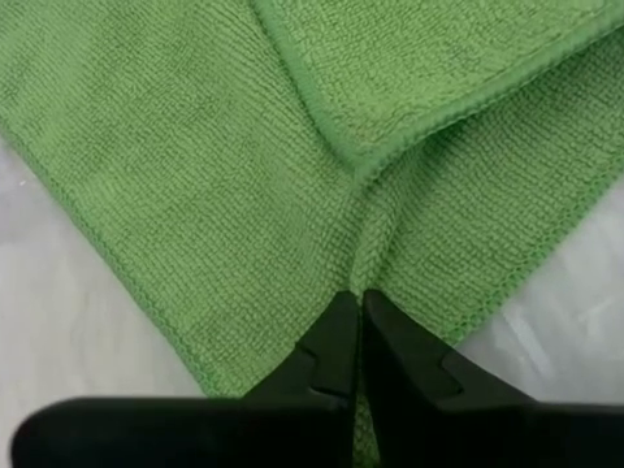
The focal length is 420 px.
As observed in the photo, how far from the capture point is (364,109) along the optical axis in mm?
107

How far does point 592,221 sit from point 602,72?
0.038 metres

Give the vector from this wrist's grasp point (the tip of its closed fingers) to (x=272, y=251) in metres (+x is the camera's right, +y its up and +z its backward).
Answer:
(-0.023, 0.015, -0.003)

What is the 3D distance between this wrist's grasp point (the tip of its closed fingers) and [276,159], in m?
0.046

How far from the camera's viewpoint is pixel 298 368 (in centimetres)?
6.5

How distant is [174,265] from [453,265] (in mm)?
73

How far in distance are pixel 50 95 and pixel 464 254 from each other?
13.3 centimetres

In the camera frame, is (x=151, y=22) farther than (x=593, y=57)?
Yes

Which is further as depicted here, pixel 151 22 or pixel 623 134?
pixel 151 22

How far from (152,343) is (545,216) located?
0.340ft

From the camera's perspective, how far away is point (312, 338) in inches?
3.00

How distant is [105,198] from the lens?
0.404ft

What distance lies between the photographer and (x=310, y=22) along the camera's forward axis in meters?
0.117

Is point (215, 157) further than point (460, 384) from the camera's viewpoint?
Yes

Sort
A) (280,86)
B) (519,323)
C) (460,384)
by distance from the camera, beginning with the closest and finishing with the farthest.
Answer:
1. (460,384)
2. (519,323)
3. (280,86)

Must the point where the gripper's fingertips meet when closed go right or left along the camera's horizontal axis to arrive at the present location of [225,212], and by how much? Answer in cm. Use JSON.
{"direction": "left", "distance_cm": 3.7}

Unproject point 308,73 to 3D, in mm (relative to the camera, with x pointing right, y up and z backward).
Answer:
(-1, 43, -113)

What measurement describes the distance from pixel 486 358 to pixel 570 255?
30mm

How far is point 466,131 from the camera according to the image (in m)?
0.104

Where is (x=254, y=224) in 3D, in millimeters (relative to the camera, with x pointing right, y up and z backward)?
(-16, 3, -116)

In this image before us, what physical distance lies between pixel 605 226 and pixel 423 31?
0.066 m

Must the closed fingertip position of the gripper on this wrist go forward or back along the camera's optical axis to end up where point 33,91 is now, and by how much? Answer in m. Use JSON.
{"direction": "forward", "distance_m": 0.026}

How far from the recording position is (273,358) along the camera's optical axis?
10.4 centimetres

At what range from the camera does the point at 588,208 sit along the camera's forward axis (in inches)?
3.58

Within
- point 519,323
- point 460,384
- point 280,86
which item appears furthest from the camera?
point 280,86

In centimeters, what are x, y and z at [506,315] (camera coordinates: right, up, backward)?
(4.4, -1.8, -9.3)

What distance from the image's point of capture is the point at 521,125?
3.99 inches
